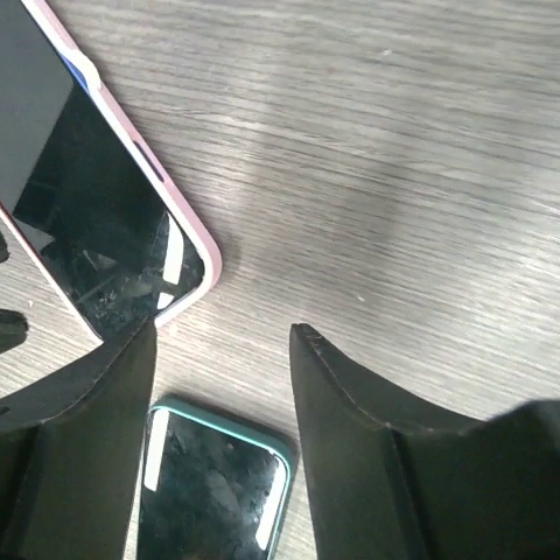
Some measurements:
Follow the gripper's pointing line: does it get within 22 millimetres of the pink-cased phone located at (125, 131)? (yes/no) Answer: no
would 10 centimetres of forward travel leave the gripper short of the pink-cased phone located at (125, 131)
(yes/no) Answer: no
